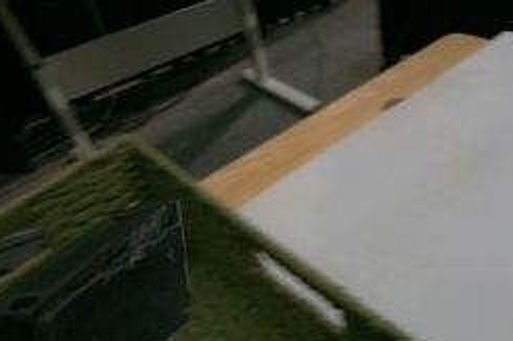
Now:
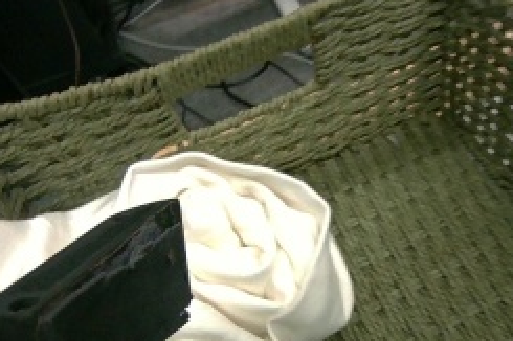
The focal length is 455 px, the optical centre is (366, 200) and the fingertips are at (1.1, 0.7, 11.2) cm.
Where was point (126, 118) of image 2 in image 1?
out of view
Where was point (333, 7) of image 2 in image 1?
[43, 193]
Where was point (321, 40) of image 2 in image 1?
[39, 219]
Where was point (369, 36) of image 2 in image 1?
[85, 205]
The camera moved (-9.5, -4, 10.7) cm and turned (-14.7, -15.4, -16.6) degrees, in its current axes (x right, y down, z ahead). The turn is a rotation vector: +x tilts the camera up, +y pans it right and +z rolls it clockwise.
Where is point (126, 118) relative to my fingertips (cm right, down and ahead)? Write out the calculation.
Same point in image 1: out of view, so can't triangulate
Depth ≈ 23.0 cm
Right of the camera = (x − centre x) × depth ÷ focal length = (126 − 366) × 23.0 ÷ 455 = -12.1 cm
Down from the camera = (y − centre y) × depth ÷ focal length = (118 − 200) × 23.0 ÷ 455 = -4.1 cm
From the fingertips = (right, down, depth) − fingertips = (-12.1, -4.1, 23.0) − (1.1, 0.7, 11.2) = (-13.2, -4.8, 11.8) cm
Between the fingers? no
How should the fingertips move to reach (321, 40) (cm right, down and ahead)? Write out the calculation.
Same point in image 1: (39, 219)
Lens distortion: small
Corrected for the turn = (39, 219) rotated by (14.7, 15.4, 16.6) degrees = (210, 37)
Shift in x = 210 − 321 = -111 px
Pixels from centre = 210 − 366 = -156 px
Depth = (focal length × move right − pixels from centre × move ahead) ÷ shift = (455 × (-9.5) − (-156) × 10.7) ÷ (-111) = (-4322.5 − (-1669.2)) ÷ (-111) = -2653.3 ÷ (-111) = 23.9 cm
Right of the camera = (x − centre x) × depth ÷ focal length = (321 − 366) × 23.9 ÷ 455 = -2.4 cm
Down from the camera = (y − centre y) × depth ÷ focal length = (40 − 200) × 23.9 ÷ 455 = -8.4 cm
From the fingertips = (right, down, depth) − fingertips = (-2.4, -8.4, 23.9) − (1.1, 0.7, 11.2) = (-3.5, -9.1, 12.7) cm
Between the fingers? no
